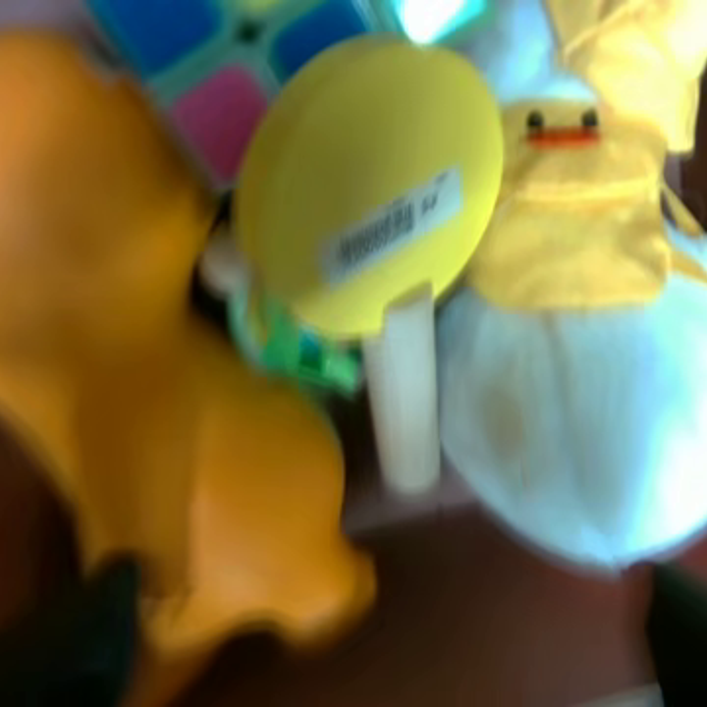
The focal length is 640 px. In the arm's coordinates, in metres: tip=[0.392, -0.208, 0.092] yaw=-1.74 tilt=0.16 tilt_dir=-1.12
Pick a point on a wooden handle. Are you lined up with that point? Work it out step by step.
Wooden handle: pixel (399, 352)
Spot straight below the gripper: (357, 405)
Error right in the picture ≈ 0.006 m
Error up in the picture ≈ 0.023 m
Picture right, in the arm's axes = (cos(yaw), sin(yaw)) = (cos(-1.74), sin(-1.74)) = (-0.168, -0.986)
Picture up, in the arm's axes = (-sin(yaw), cos(yaw)) = (0.986, -0.168)
Move = error right × picture right + error up × picture up = 0.006 × (-0.168, -0.986) + 0.023 × (0.986, -0.168) = (0.022, -0.010) m
Target = tip + move = (0.392, -0.208) + (0.022, -0.010) = (0.414, -0.218) m
Length of the move = √(0.022² + (-0.010)²) = 0.024 m
Lined up (within 0.02 m)? 0.024 ≥ 0.02, so no
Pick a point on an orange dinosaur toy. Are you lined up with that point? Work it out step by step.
Orange dinosaur toy: pixel (14, 213)
Spot straight below the gripper: (357, 405)
Error right in the picture ≈ -0.056 m
Error up in the picture ≈ 0.050 m
Picture right, in the arm's axes = (cos(yaw), sin(yaw)) = (cos(-1.74), sin(-1.74)) = (-0.168, -0.986)
Picture up, in the arm's axes = (-sin(yaw), cos(yaw)) = (0.986, -0.168)
Move = error right × picture right + error up × picture up = -0.056 × (-0.168, -0.986) + 0.050 × (0.986, -0.168) = (0.059, 0.047) m
Target = tip + move = (0.392, -0.208) + (0.059, 0.047) = (0.451, -0.161) m
Length of the move = √(0.059² + 0.047²) = 0.075 m
Lined up (within 0.02 m)? 0.075 ≥ 0.02, so no
